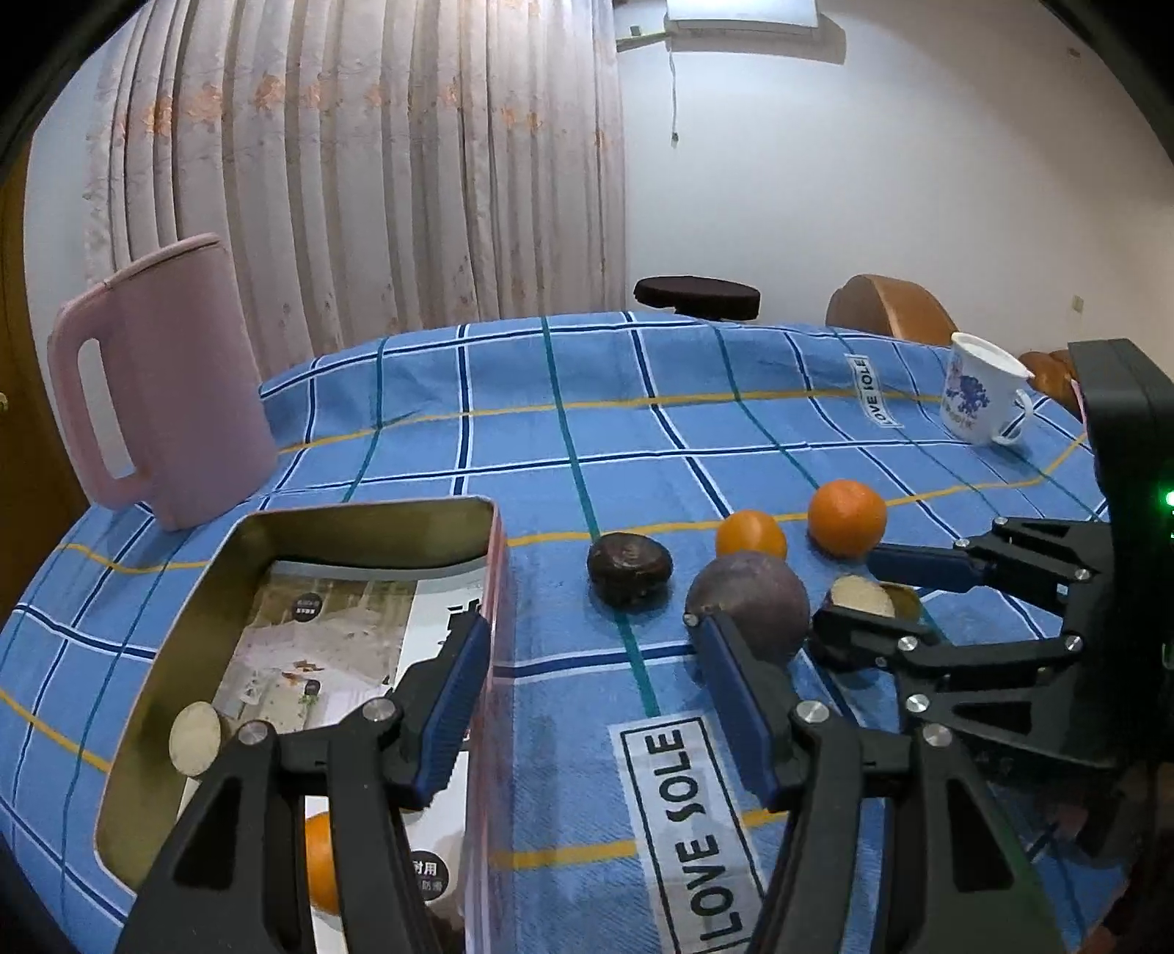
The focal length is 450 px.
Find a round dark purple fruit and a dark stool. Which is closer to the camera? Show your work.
Round dark purple fruit: pixel (629, 568), depth: about 19.2 cm
Dark stool: pixel (715, 299), depth: about 184.7 cm
Depths: 19.2 < 184.7
Answer: round dark purple fruit
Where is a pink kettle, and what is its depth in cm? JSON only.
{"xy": [226, 452], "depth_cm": 26.2}
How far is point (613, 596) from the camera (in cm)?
19.8
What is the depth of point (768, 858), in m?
0.105
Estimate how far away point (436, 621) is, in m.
0.193
